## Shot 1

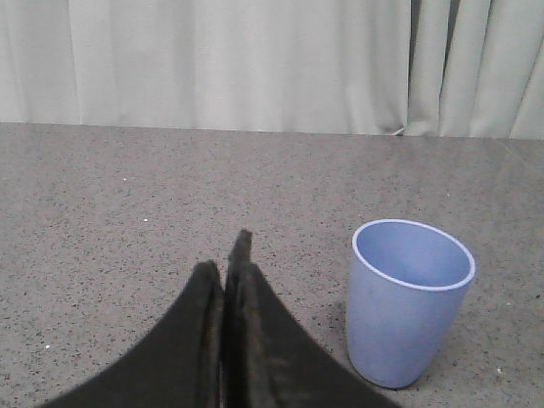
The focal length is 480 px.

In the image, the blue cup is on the right.
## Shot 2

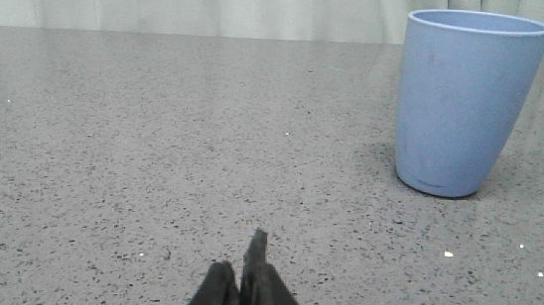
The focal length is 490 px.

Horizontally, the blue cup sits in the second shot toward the right.
